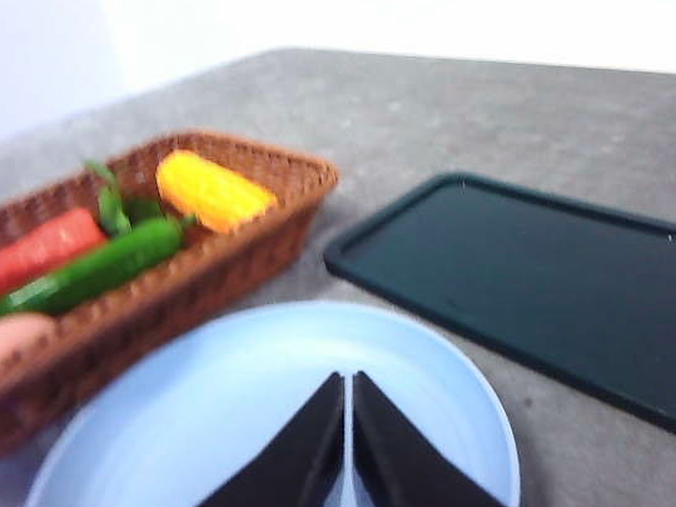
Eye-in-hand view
Q: Compute the depth of the carrot at [13, 264] in camera coordinates. (Unit: cm)
A: 36.5
Q: Answer this for the image: point [556, 99] closer to the camera than the black tray at [561, 293]?
A: no
Q: Which of the basket at [225, 269] and the plate at [160, 441] is at the greater distance from the camera?
A: basket
Q: From this vantage point, how far off is point [445, 140] (cm)?
A: 56.4
Q: Give the 3D distance separating the carrot at [13, 264] and the basket at [225, 269]. (Unit: cm)
A: 14.2
Q: In this picture, how far from the camera is the green vegetable at [90, 274] (cm)?
A: 35.1
Q: Roughly how far is the black tray at [561, 293] from the green vegetable at [90, 274] in the actual scene (cm)?
A: 28.1
